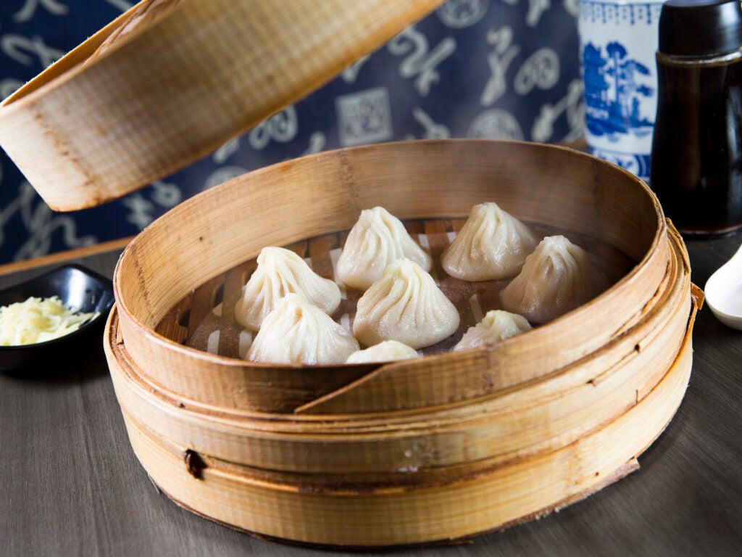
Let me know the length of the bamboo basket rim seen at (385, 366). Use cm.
23.2cm.

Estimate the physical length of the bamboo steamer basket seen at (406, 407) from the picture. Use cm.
24.3cm.

